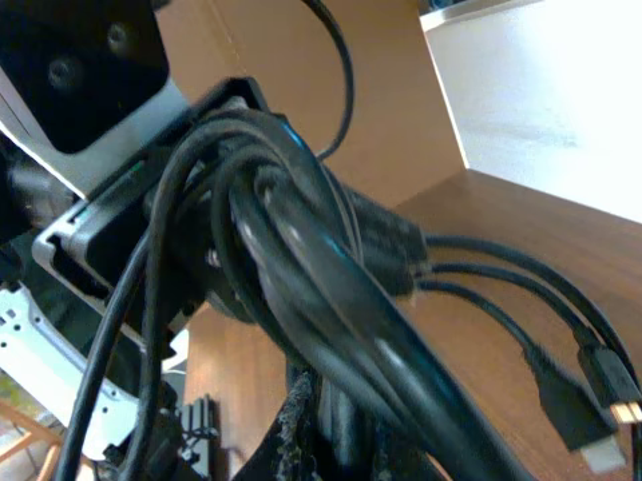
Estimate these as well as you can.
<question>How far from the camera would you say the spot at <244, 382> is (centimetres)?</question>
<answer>roughly 76.3 cm</answer>
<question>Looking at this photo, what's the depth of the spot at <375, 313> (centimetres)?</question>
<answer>roughly 6.4 cm</answer>
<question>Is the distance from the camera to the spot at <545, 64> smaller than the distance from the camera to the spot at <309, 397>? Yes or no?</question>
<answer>no</answer>
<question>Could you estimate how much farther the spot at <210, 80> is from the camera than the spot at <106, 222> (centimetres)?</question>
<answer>roughly 79.6 cm</answer>
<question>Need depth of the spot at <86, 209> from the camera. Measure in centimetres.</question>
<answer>roughly 13.7 cm</answer>
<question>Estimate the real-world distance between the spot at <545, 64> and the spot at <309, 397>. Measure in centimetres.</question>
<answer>roughly 77.8 cm</answer>
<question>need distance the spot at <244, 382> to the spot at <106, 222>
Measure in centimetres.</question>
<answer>roughly 68.6 cm</answer>
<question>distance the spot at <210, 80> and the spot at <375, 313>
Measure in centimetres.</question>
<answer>roughly 95.9 cm</answer>
